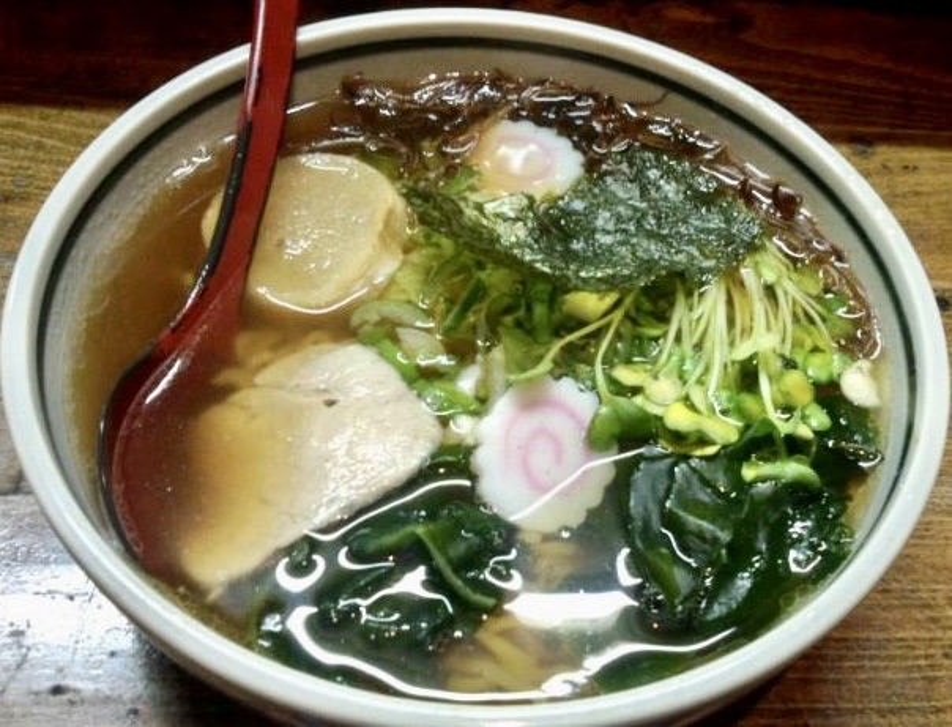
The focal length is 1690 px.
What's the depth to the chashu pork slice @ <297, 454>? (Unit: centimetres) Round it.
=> 38 cm
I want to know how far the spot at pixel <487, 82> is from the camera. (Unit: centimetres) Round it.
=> 44 cm
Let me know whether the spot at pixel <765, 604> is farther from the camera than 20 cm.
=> yes
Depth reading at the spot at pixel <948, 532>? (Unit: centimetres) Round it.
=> 40 cm
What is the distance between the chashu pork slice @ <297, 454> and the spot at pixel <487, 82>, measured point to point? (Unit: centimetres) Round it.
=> 12 cm
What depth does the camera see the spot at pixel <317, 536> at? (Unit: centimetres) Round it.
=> 37 cm
